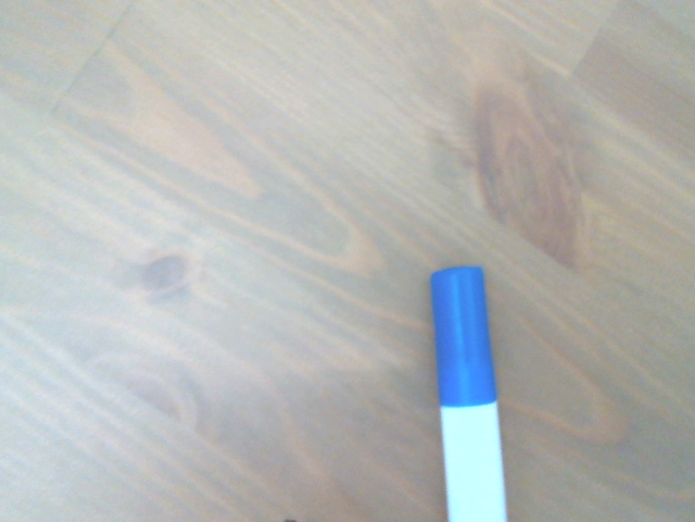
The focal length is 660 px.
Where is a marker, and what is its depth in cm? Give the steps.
Location: (471, 445)
Endpoints: (440, 397), (495, 393)
Span in the image = √((495 - 440)² + (397 - 393)²) = 55 px
Real span ≈ 1.4 cm
Depth = focal length × real span / span in the image = 660 × 1.4 / 55 = 16.8 cm
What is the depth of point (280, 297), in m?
0.182
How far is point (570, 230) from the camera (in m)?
0.193
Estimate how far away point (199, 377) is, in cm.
17.8
